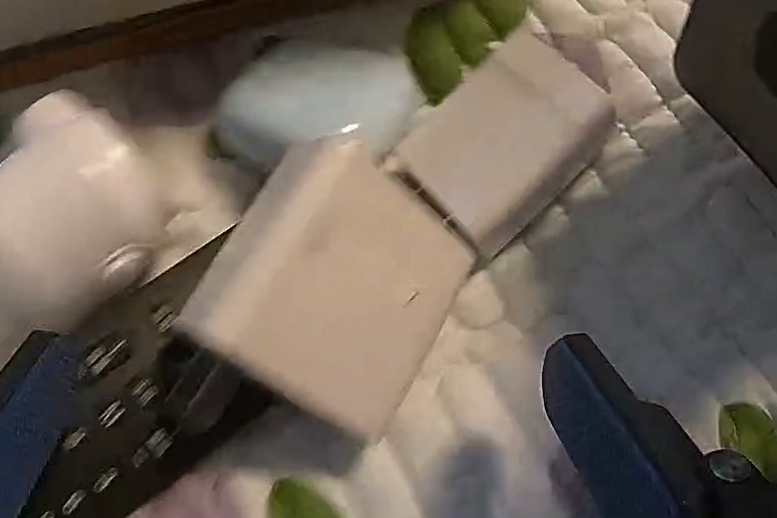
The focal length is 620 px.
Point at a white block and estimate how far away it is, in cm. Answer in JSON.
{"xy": [507, 135], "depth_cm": 15.2}
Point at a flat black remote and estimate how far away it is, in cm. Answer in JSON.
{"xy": [114, 444], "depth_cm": 12.2}
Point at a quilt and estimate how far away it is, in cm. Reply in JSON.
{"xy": [681, 285], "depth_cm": 13.6}
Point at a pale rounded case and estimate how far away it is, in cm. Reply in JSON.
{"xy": [323, 106], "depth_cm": 16.0}
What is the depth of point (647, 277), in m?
0.140
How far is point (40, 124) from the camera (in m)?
0.139
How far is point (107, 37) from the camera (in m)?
0.173
